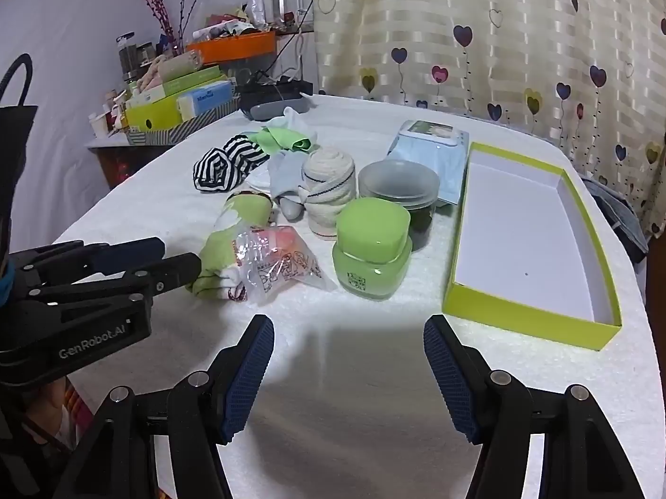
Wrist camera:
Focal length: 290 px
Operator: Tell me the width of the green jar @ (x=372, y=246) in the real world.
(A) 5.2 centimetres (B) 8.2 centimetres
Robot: A
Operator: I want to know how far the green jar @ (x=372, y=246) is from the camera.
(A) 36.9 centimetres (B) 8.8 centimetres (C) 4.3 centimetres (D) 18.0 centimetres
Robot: D
